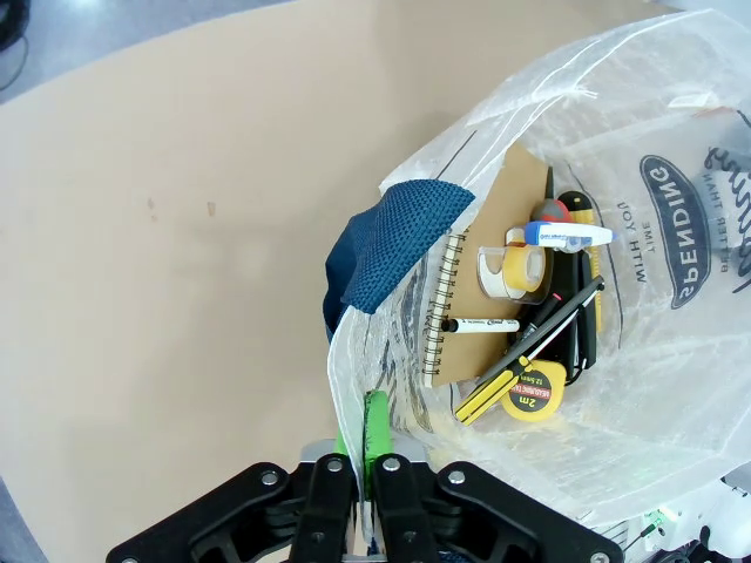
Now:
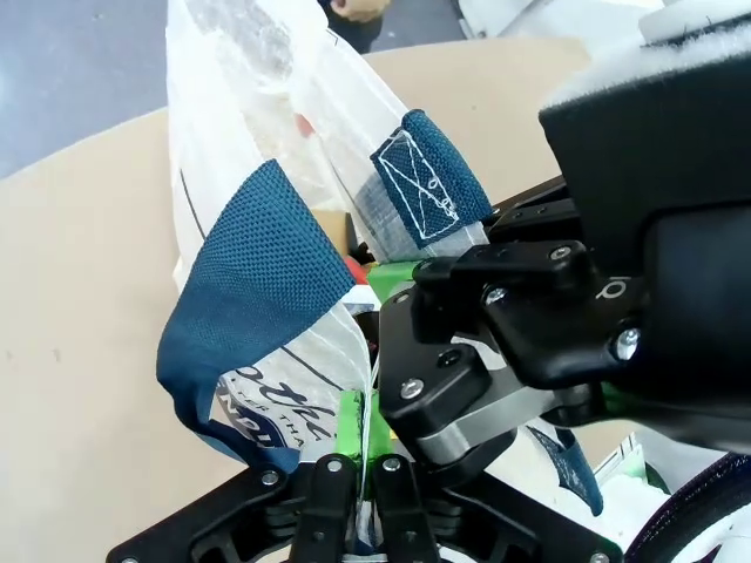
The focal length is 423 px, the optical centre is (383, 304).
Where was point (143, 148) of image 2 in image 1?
[334, 17]
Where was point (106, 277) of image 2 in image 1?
[279, 128]
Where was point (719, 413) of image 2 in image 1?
on the gripper
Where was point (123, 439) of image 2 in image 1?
[263, 294]
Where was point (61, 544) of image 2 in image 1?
[154, 403]
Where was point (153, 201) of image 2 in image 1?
[340, 66]
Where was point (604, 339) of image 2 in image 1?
on the gripper
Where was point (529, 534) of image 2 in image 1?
on the gripper
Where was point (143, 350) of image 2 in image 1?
[307, 206]
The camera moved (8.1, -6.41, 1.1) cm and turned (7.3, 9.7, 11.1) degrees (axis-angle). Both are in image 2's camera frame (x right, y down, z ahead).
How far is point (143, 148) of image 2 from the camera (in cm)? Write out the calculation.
Match in image 1: (334, 17)
Lens distortion: too large to triangulate
Depth ≈ 36.1 cm
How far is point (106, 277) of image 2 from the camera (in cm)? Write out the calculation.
Match in image 1: (279, 128)
Lens distortion: too large to triangulate
Depth ≈ 34.3 cm
